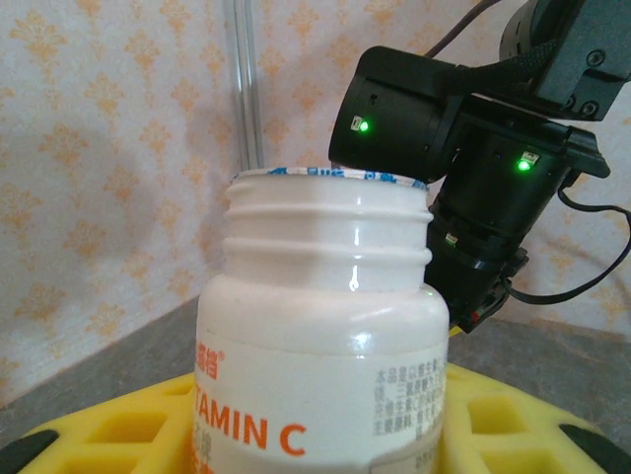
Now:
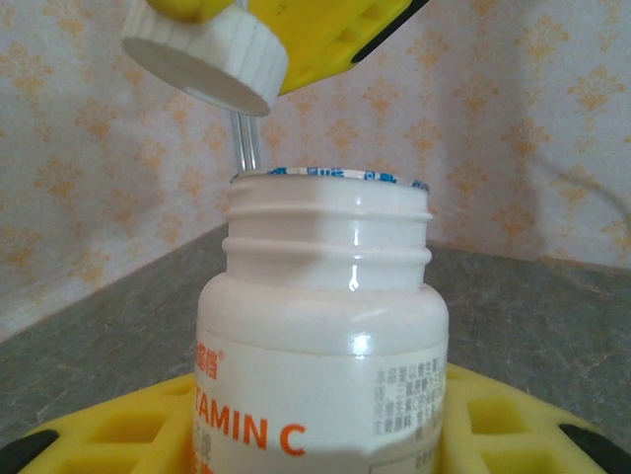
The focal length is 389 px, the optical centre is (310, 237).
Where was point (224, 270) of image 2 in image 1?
hidden
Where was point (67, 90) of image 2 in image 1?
[99, 160]
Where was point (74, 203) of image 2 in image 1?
[96, 262]
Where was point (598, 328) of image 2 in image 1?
[587, 395]
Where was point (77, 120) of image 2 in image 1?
[105, 186]
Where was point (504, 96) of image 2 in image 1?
hidden
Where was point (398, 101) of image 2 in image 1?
hidden
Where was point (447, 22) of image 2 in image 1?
hidden
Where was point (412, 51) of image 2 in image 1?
hidden
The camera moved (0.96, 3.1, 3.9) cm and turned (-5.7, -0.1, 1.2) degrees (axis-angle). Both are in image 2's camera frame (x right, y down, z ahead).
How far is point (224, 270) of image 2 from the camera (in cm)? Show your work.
Same point in image 1: hidden, so can't triangulate
Depth by eye ≈ 57.5 cm
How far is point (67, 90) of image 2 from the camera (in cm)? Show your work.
Same point in image 1: (99, 160)
Lens distortion: small
With the camera's turn undone = (99, 160) rotated by (5.7, 0.1, -1.2) degrees = (93, 124)
Shift in y = 124 − 90 = 34 px
Pixels from centre = 124 − 237 = -113 px
Depth = (focal length × move down − pixels from centre × move ahead) / shift = (389 × 3.1 − (-113) × 3.9) / 34 = (1205.9 − (-440.7)) / 34 = 1646.6 / 34 = 48.4 cm
